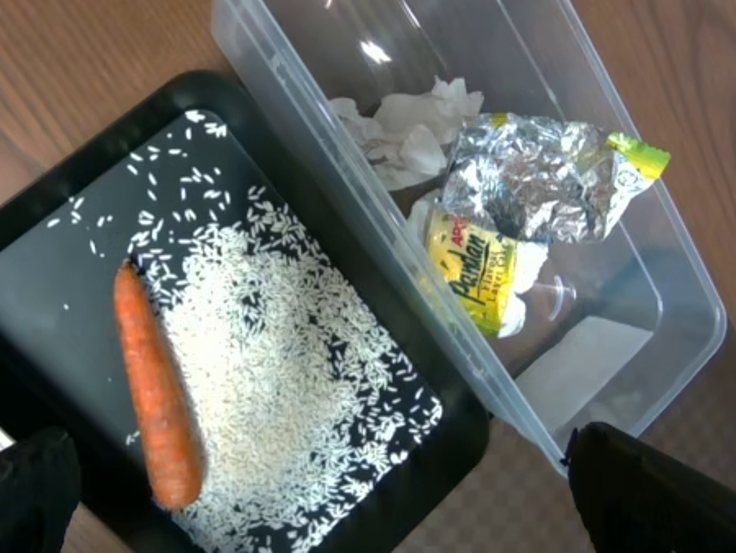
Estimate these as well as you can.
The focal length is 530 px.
the black tray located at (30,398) left-right relation to gripper: left
distance, fingertips to the carrot (cm): 19.8
fingertip plane to the black tray (cm): 14.4
